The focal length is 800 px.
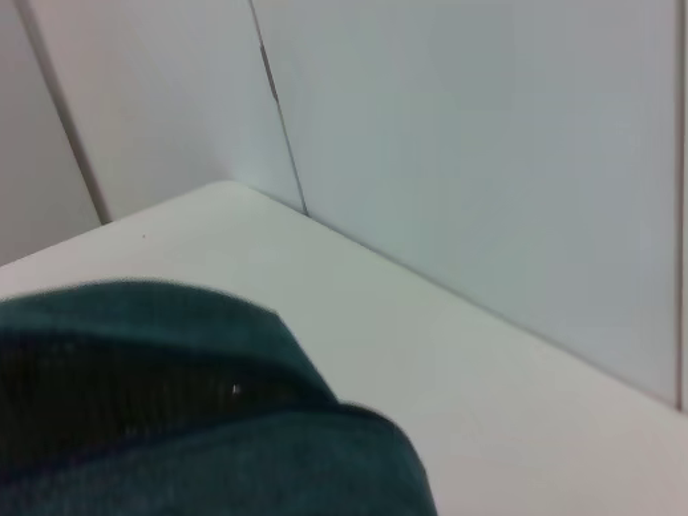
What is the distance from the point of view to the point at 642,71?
0.326 meters

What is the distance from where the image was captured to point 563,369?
466mm

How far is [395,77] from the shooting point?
46.7 centimetres

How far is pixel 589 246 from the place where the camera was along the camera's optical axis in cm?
40.3

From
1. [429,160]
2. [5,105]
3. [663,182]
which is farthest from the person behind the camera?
[5,105]

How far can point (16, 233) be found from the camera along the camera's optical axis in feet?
4.095

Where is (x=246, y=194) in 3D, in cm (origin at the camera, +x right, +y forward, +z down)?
(-9.4, 77.7, -6.1)

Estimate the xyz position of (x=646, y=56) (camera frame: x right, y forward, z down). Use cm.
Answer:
(12.2, 32.1, -8.1)

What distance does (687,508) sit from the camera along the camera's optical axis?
374mm

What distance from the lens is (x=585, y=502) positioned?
0.392 metres

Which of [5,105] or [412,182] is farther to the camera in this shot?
[5,105]

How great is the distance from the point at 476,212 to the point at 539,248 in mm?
48

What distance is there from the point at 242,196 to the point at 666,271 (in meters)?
0.482

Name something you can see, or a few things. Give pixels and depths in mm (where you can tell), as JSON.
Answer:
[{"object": "pale wall", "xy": [481, 121], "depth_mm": 422}, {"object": "bag", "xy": [150, 456]}]

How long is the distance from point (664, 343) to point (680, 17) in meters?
0.166

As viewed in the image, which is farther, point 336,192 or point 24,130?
point 24,130

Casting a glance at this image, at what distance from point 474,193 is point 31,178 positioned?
94.2 centimetres

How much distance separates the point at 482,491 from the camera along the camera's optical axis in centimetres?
40.8
